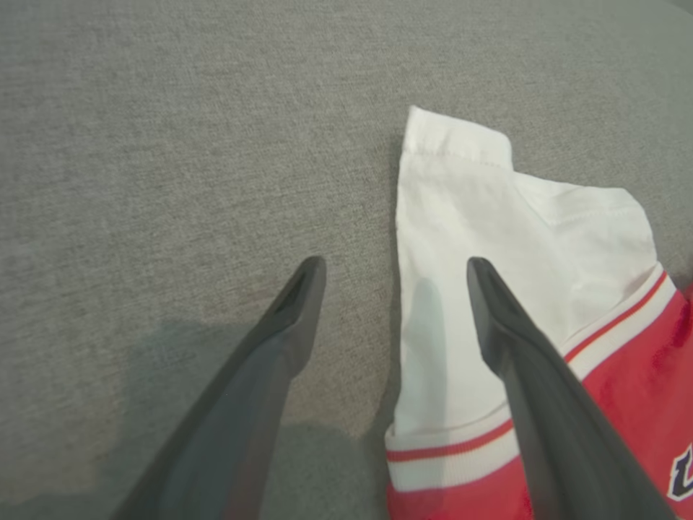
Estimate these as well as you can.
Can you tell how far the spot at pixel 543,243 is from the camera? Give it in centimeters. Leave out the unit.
14.5
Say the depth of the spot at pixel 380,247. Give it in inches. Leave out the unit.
5.5
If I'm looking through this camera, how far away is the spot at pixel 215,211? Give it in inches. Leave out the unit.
5.0
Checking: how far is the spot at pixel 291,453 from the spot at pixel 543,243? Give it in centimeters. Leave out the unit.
12.7
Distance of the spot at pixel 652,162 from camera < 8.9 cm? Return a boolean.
False
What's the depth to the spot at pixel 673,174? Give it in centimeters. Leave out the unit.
21.9
